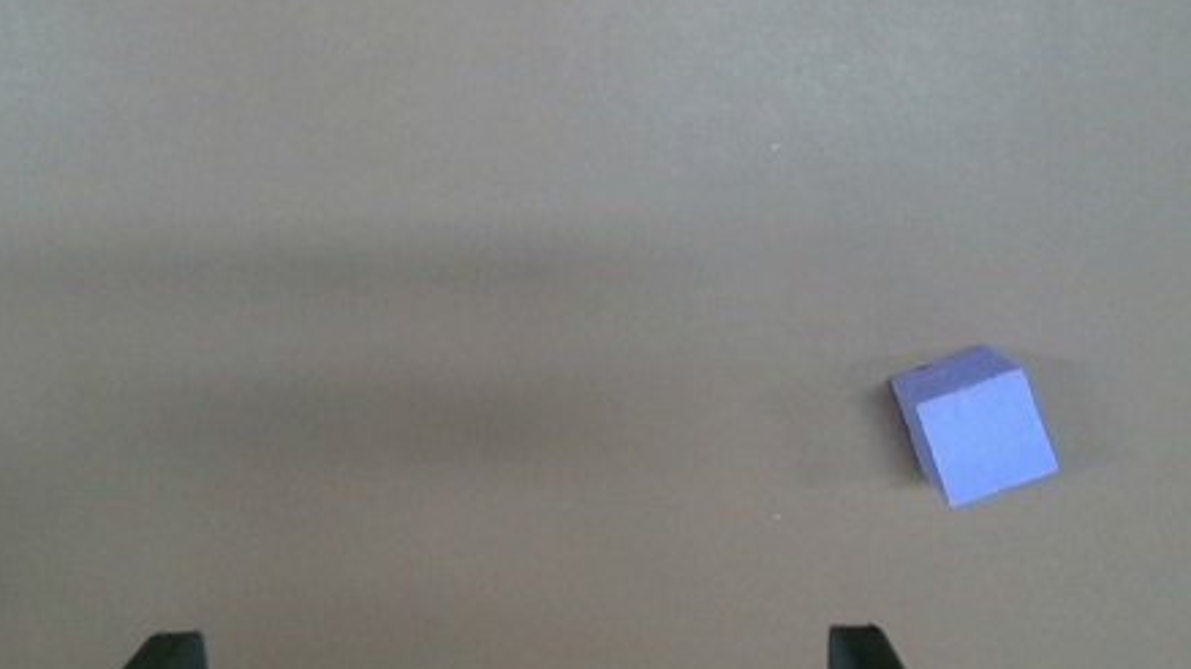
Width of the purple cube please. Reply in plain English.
About 0.065m across.
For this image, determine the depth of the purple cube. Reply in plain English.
0.539m or so.
